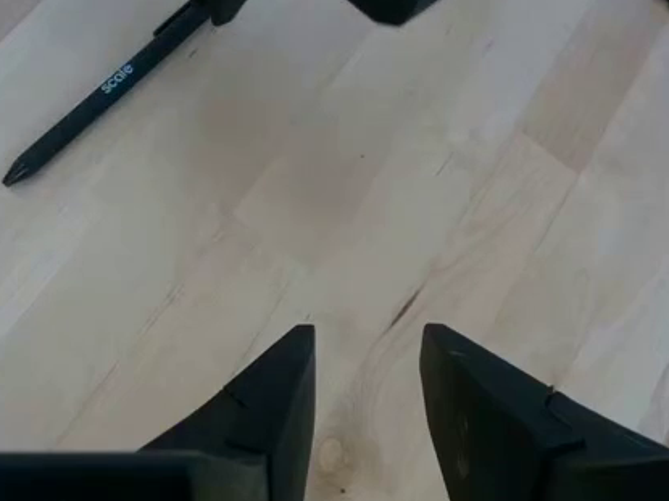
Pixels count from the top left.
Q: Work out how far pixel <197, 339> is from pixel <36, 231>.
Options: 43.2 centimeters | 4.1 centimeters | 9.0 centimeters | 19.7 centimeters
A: 9.0 centimeters
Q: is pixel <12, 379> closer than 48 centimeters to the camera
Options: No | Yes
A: Yes
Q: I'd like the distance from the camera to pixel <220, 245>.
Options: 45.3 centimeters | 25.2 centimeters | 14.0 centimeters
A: 25.2 centimeters
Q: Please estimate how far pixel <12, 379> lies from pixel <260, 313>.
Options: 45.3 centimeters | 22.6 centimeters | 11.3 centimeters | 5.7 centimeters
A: 11.3 centimeters
